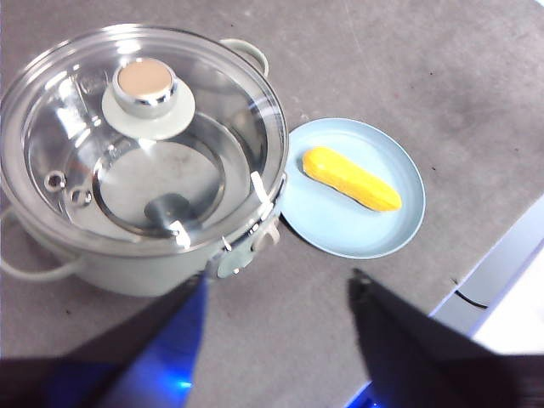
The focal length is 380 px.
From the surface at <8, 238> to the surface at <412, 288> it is 0.45 metres.
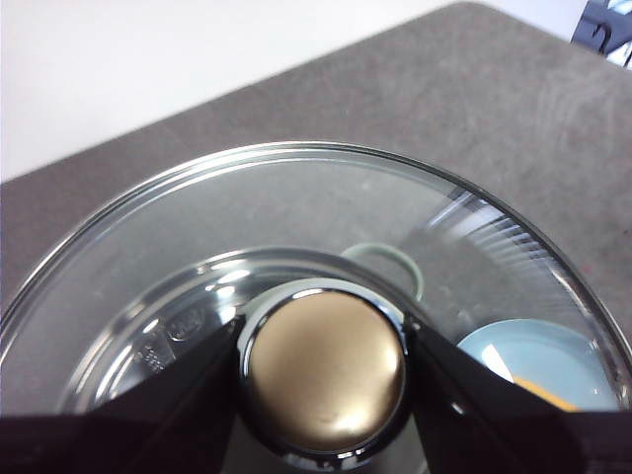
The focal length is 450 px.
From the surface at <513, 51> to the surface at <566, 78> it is 0.11 metres.
